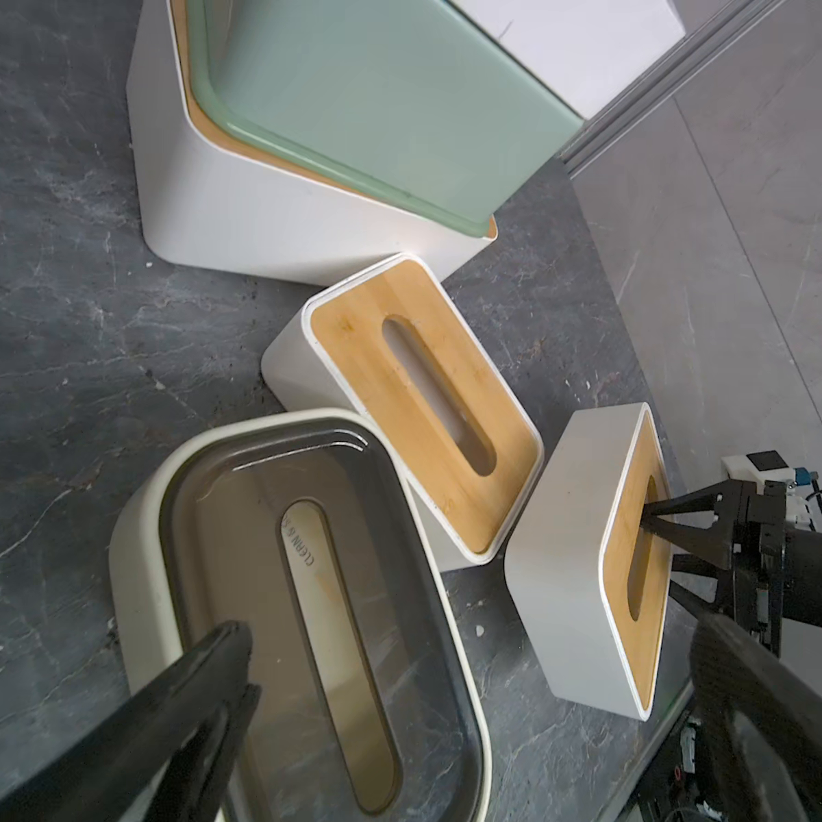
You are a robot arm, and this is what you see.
**How much further along its pointing direction must the tool tip go to reach the level of the plain white box seen at (593, 643)?
A: 11 cm
B: 2 cm
C: 3 cm
D: 6 cm**
A

**The plain white box seen at (593, 643) sideways from the fingers: how far?
A: left: 7 cm
B: right: 7 cm**
B

